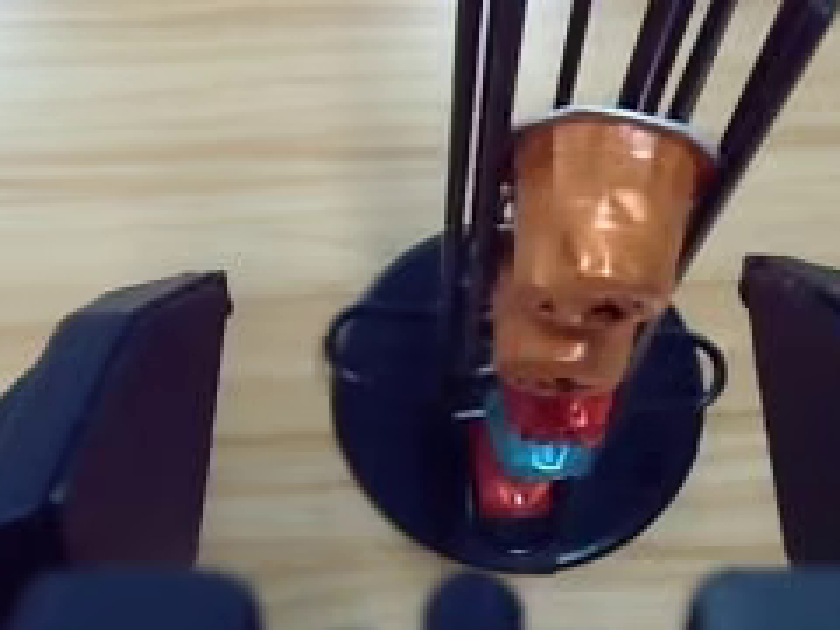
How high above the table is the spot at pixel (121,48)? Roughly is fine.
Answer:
Around 0 mm.
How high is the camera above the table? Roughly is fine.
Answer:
Around 295 mm.
